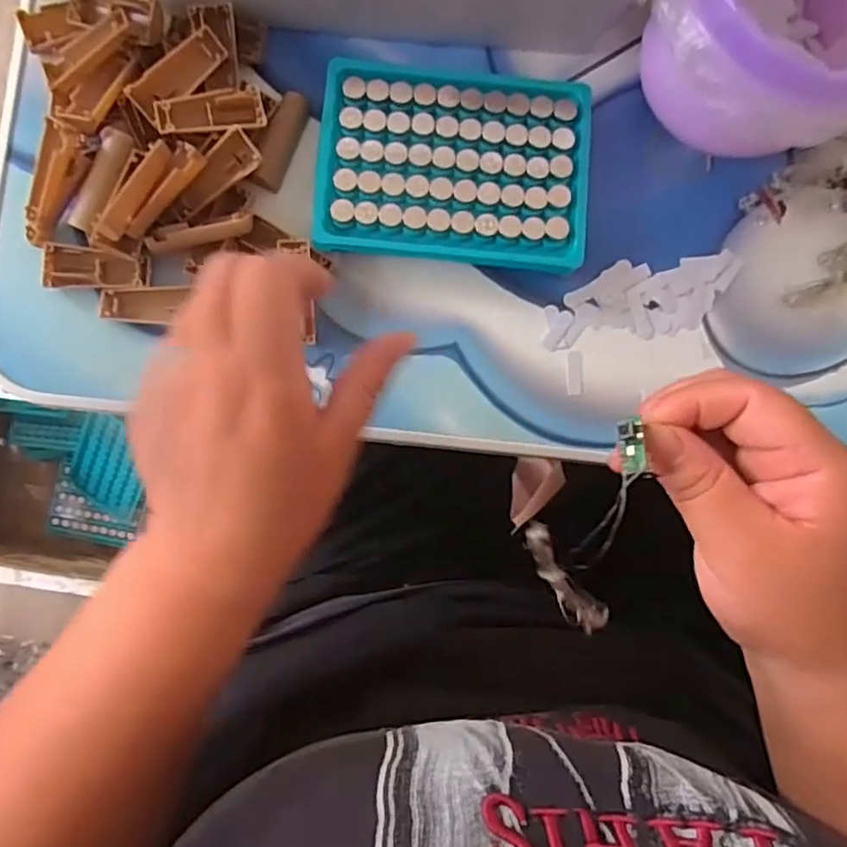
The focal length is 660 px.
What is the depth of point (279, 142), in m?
0.326
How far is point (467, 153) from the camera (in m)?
0.318
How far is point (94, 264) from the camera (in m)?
0.316
